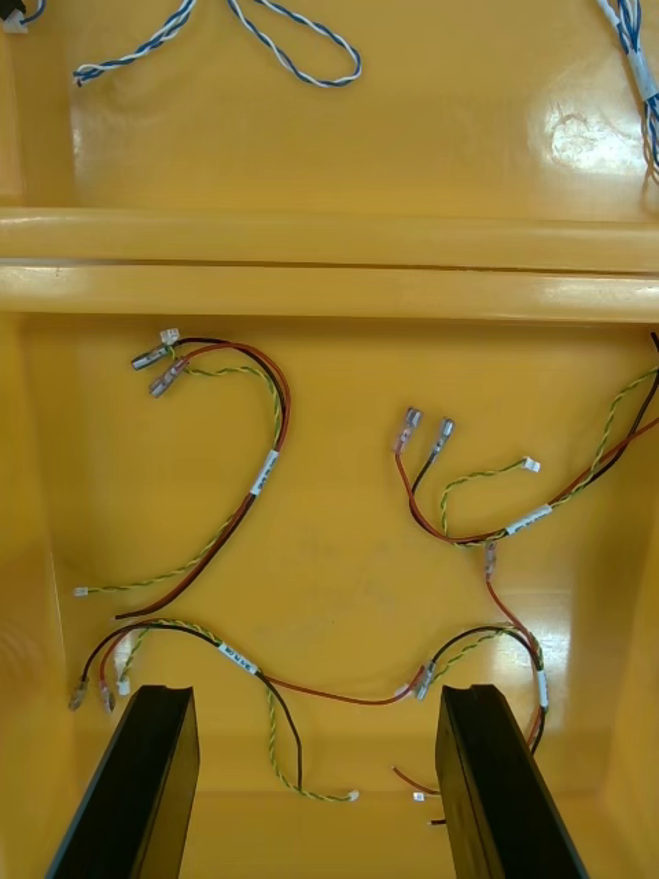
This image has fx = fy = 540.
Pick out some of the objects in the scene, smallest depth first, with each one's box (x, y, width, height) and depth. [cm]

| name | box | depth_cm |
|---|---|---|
| yellow plastic bin | [0, 0, 659, 879] | 17.0 |
| blue white twisted cable | [73, 0, 289, 88] | 20.9 |
| red black wire harness | [115, 336, 176, 285] | 23.8 |

